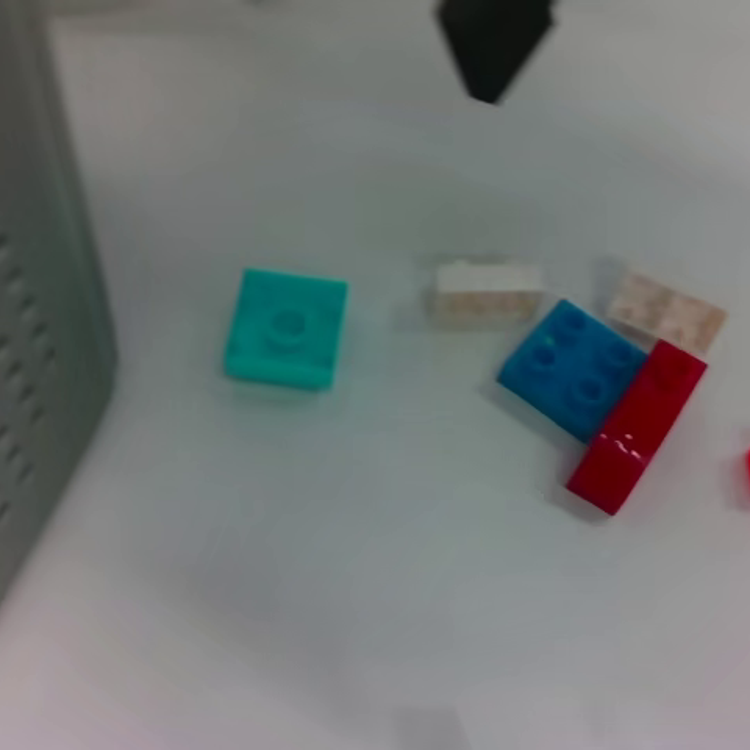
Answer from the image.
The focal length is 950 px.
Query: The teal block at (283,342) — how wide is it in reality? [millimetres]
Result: 31 mm, roughly.
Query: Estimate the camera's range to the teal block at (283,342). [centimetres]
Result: The depth is 27.3 cm.
